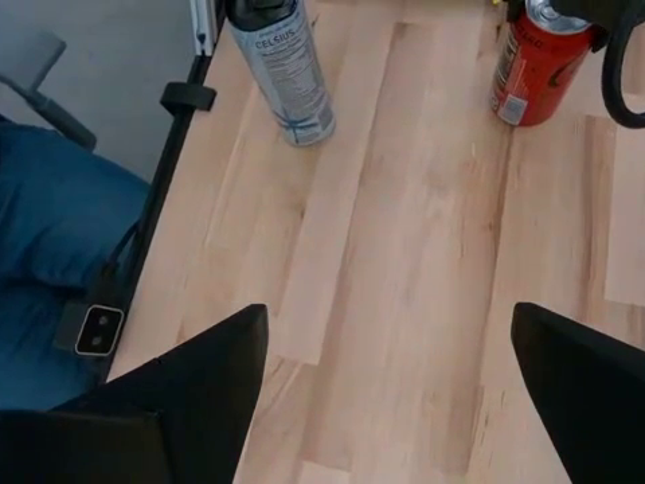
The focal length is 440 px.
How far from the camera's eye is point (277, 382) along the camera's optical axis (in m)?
0.39

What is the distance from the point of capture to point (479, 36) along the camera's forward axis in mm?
445

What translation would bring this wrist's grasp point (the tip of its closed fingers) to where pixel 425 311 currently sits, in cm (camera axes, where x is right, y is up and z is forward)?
(7.3, -4.2, 27.4)

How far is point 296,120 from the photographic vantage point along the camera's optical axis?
405 mm

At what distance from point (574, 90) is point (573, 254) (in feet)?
0.55

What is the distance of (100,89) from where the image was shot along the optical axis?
1.41 meters

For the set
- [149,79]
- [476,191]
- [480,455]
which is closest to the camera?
[480,455]

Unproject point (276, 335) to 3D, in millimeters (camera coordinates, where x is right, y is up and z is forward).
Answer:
(-41, -85, 402)

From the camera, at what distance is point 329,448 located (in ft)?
1.20

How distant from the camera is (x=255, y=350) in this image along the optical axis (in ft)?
0.32

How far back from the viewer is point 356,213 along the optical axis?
1.376ft

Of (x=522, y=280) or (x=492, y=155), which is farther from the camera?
(x=492, y=155)

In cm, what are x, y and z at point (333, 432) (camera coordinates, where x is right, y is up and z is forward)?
(1.0, -16.2, 37.0)

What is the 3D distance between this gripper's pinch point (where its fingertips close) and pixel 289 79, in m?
0.29

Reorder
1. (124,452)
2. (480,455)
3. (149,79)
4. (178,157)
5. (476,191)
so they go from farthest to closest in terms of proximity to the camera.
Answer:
1. (149,79)
2. (178,157)
3. (476,191)
4. (480,455)
5. (124,452)

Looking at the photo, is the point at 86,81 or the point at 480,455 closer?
the point at 480,455

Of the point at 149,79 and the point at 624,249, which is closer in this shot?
the point at 624,249

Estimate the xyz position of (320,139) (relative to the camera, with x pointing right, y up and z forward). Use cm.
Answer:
(-0.1, 10.3, 43.9)

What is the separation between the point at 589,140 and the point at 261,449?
1.347 ft

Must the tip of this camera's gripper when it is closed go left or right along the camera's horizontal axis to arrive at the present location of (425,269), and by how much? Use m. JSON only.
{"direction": "right", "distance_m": 0.076}

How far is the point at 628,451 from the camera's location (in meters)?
0.07

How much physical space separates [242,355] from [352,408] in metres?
0.31

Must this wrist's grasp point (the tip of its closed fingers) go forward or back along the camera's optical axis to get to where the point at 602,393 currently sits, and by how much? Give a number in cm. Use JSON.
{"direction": "back", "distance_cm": 3.8}

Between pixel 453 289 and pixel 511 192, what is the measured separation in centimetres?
10.7

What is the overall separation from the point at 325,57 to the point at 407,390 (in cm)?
35.2

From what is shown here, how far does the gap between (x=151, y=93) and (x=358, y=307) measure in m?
1.23

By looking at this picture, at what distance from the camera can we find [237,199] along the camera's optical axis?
0.45 meters
